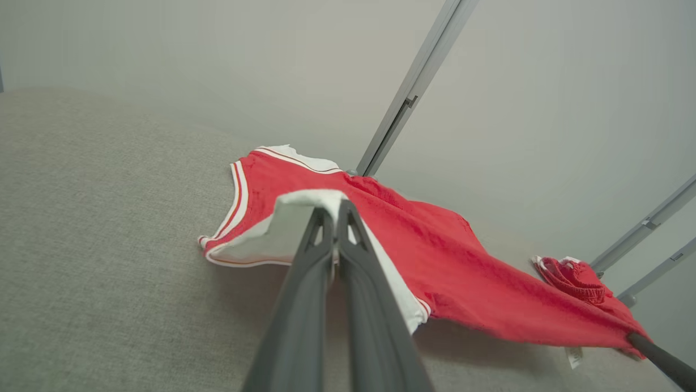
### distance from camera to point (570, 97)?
75.0 centimetres

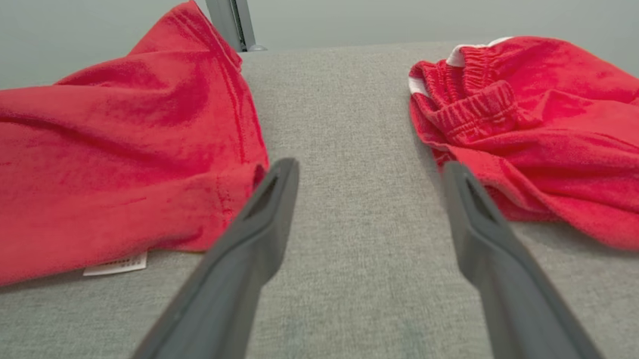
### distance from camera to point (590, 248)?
16.8 centimetres

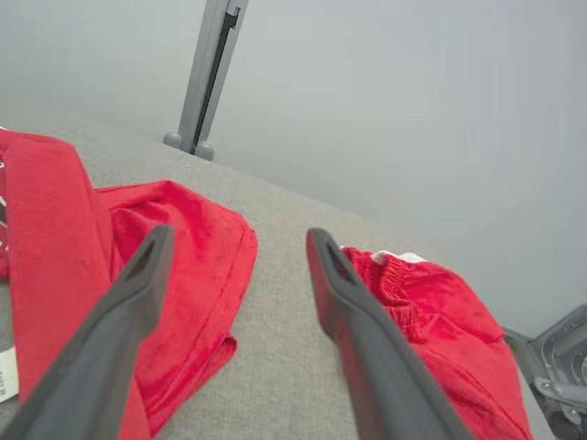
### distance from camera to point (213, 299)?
22.7 centimetres

